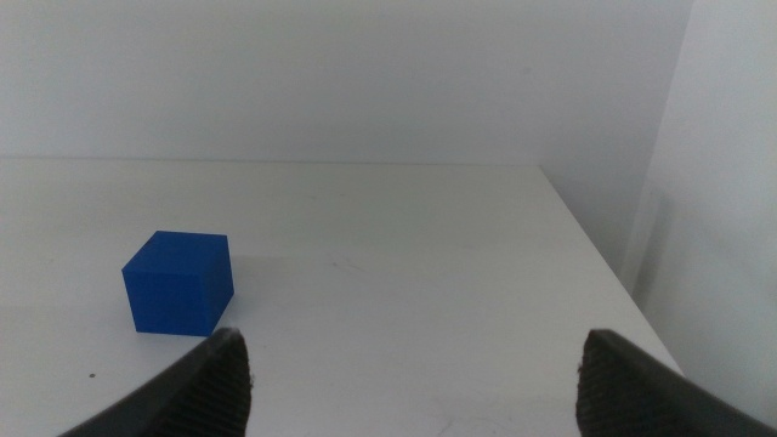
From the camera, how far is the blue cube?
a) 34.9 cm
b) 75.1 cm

a) 34.9 cm

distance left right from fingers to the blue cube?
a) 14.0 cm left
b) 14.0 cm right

a) 14.0 cm left

